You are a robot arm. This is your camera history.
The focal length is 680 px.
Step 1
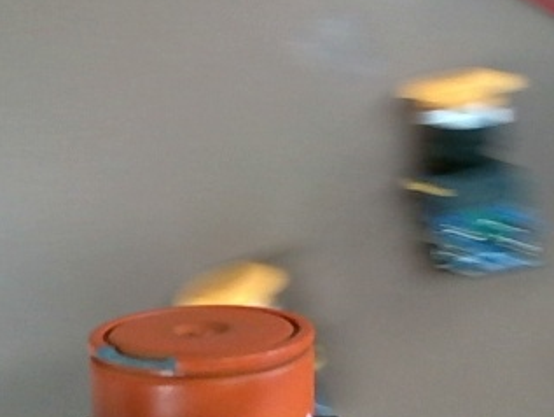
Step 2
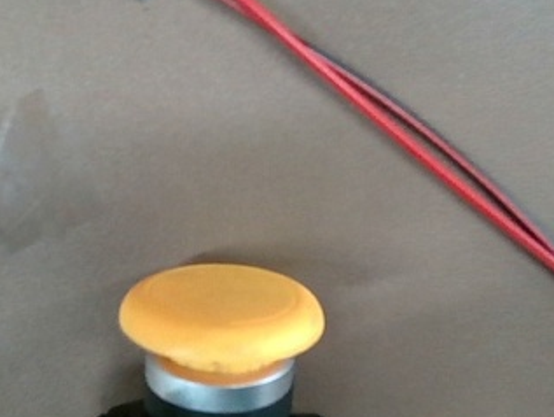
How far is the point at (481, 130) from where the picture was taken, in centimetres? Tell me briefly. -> Around 14.4 cm.
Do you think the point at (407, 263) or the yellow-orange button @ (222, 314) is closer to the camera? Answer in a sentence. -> The yellow-orange button @ (222, 314) is closest.
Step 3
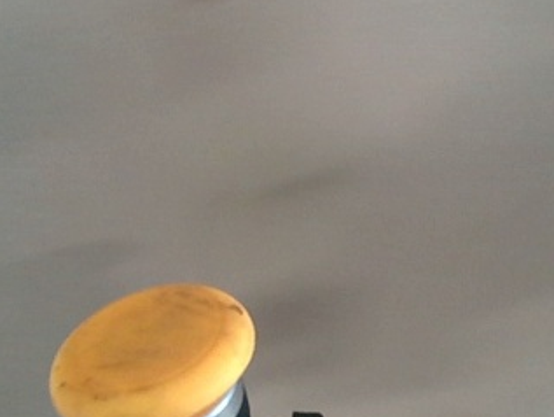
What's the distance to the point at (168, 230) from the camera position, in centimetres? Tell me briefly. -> Approximately 18.6 cm.
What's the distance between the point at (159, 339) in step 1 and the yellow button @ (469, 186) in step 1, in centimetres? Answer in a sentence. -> The distance is about 16.8 cm.
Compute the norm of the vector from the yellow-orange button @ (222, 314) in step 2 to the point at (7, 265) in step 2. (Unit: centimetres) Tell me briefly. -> 5.3 cm or so.
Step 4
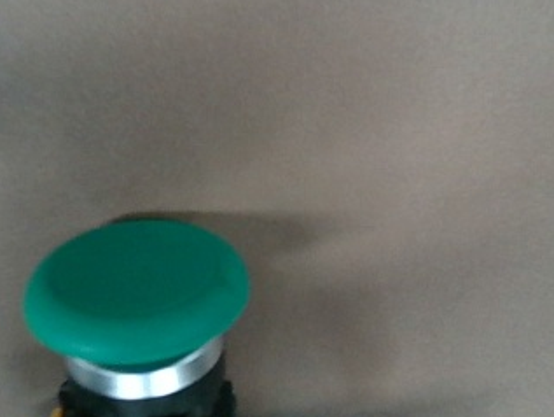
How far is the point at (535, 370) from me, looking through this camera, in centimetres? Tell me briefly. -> 15.2 cm from the camera.
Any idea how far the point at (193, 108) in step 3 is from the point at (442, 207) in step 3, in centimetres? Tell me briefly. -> approx 7.3 cm
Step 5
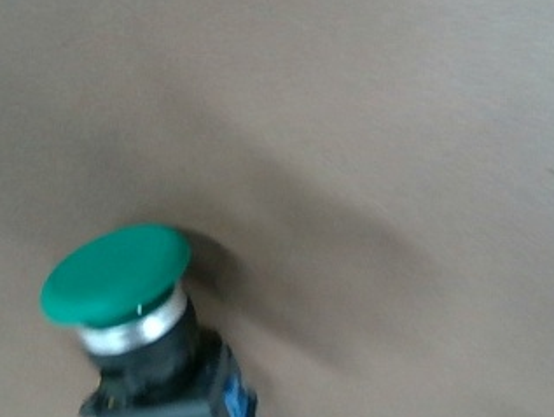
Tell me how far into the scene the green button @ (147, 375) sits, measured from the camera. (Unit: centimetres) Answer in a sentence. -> It's 17.4 cm away.
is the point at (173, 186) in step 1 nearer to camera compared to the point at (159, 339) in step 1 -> No.
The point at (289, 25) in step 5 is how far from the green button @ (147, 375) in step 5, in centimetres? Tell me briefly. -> Roughly 9.4 cm.
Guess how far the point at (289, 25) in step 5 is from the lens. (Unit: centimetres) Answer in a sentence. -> It's 15.9 cm away.
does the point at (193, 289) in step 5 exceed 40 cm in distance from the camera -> No.
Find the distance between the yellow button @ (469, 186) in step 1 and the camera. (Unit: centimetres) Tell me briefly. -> Estimated at 26.8 cm.
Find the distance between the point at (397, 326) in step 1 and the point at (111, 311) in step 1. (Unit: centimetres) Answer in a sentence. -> It comes to 12.7 cm.
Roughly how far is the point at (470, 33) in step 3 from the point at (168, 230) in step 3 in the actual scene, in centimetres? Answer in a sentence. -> They're about 9.4 cm apart.
